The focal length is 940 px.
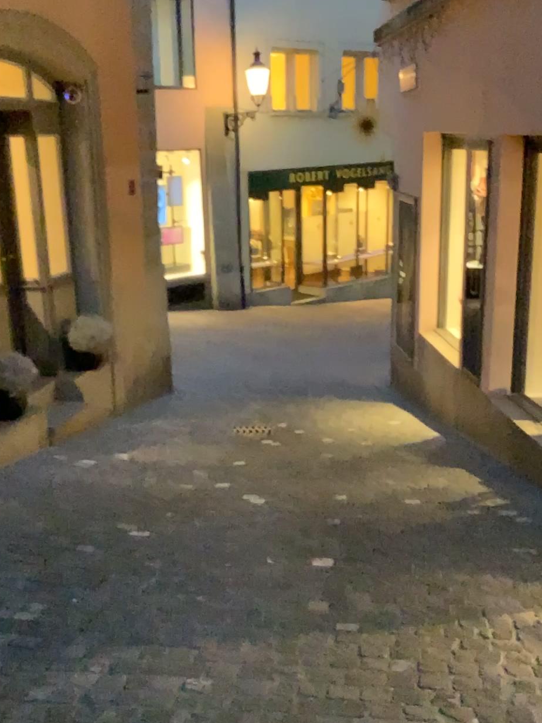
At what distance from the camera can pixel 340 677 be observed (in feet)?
9.92

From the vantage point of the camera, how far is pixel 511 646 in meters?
3.23

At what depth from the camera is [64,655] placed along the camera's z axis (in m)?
3.23

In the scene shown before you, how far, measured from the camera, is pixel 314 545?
4.47 meters

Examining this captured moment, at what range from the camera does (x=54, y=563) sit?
4206mm

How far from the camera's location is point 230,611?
364 centimetres

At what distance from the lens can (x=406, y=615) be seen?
3.56 metres
